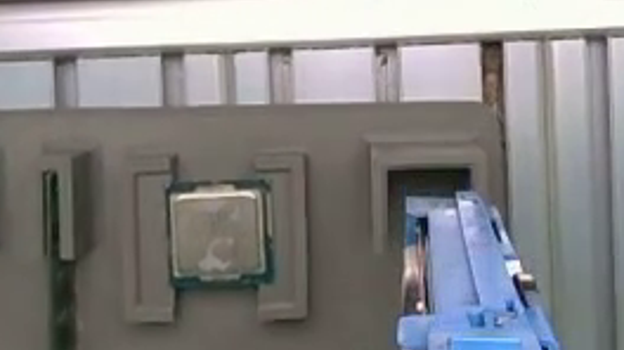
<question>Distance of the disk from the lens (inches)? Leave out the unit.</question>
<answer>6.7</answer>
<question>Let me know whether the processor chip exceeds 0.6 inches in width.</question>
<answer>yes</answer>
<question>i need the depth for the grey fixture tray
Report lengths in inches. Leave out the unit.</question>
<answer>13.4</answer>
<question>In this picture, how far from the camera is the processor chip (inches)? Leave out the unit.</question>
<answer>12.9</answer>
